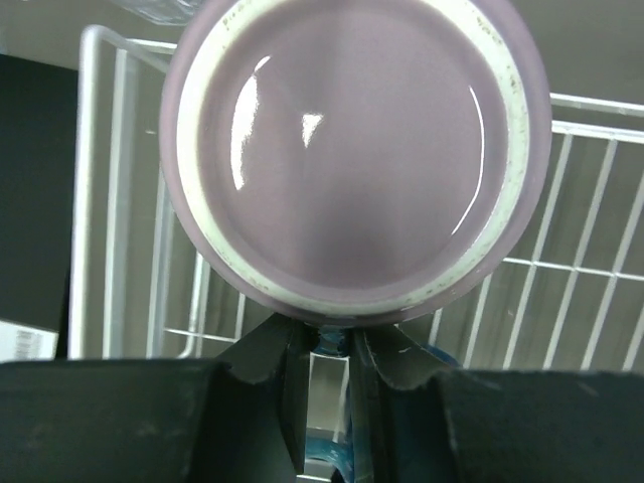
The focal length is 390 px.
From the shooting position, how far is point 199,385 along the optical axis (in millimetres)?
36

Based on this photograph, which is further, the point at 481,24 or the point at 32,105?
the point at 32,105

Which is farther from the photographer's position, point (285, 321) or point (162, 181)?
point (162, 181)

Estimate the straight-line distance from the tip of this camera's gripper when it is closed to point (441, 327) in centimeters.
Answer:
18.7

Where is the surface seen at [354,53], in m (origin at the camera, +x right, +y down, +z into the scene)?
(0.006, -0.042, 0.087)

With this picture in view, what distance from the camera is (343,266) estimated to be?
9.8cm

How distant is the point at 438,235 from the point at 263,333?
0.048 metres

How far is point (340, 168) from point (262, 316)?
0.237 meters

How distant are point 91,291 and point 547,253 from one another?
358 millimetres

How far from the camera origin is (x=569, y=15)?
26.2 centimetres

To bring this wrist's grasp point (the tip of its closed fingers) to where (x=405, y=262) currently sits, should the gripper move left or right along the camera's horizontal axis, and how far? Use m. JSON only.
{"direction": "right", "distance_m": 0.018}

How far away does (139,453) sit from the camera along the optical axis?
30mm

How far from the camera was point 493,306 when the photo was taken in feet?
0.991

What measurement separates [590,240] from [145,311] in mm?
348

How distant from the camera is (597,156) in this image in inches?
10.94

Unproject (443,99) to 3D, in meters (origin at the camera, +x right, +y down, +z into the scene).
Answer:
(0.026, -0.032, 0.087)

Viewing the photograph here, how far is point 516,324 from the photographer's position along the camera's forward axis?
0.304m

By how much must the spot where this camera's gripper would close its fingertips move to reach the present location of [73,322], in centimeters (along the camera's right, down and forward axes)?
(-11.0, 1.6, 1.9)

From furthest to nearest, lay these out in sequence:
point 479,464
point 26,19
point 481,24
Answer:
point 26,19, point 481,24, point 479,464

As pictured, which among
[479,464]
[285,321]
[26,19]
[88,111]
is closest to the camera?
[479,464]

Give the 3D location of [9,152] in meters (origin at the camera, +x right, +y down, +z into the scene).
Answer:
(-0.239, -0.068, 0.292)

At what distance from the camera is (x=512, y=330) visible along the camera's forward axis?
0.305 m

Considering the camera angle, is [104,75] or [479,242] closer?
[479,242]

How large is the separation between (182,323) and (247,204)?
0.248 metres

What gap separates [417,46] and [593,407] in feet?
0.254

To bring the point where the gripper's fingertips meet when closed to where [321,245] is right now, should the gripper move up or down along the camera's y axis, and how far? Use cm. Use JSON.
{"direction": "up", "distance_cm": 1.8}

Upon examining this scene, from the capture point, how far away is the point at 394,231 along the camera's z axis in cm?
9.4
